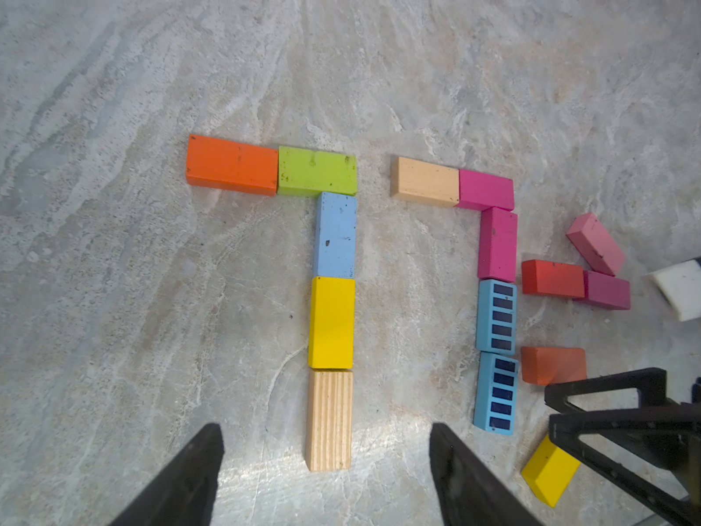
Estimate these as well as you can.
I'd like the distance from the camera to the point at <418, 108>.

11.1 inches.

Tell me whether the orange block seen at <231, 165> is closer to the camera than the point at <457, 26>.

Yes.

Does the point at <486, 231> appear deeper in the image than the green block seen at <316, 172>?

Yes.

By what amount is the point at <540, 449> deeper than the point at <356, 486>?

2.2 inches.

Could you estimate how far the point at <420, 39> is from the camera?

11.6 inches.

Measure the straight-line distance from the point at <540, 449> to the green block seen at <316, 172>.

11.6 inches.

